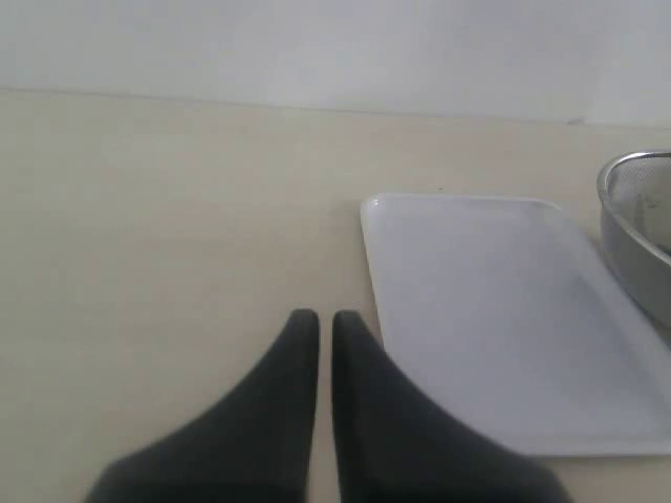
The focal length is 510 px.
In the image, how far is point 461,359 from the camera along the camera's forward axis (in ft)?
1.122

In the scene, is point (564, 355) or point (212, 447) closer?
point (212, 447)

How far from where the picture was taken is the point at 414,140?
61.4 cm

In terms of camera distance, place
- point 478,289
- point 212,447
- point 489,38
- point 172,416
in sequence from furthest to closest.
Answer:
point 489,38
point 478,289
point 172,416
point 212,447

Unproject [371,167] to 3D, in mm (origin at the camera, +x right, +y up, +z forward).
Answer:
(41, 66, 554)

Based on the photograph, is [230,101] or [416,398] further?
[230,101]

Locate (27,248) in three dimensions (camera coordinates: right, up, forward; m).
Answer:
(-0.238, -0.016, 0.407)

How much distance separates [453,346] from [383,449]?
30.6 centimetres

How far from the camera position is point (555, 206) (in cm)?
50.8

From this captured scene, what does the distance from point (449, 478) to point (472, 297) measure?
35.5cm

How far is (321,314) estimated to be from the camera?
109 mm

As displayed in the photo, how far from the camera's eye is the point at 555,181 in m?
0.551

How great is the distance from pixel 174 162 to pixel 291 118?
17.5 centimetres

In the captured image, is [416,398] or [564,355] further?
[564,355]

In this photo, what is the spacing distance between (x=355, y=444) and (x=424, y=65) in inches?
24.60

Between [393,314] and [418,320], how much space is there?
1.8cm

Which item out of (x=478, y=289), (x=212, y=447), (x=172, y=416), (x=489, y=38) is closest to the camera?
(x=212, y=447)

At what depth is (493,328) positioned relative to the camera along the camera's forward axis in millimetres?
368

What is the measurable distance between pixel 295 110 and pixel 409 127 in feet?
0.489

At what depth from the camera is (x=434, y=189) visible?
524mm

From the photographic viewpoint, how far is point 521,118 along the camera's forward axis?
67.9cm

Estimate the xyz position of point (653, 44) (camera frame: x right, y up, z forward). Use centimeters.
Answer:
(38.0, 21.8, 61.8)

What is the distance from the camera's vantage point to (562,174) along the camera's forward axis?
0.565 meters
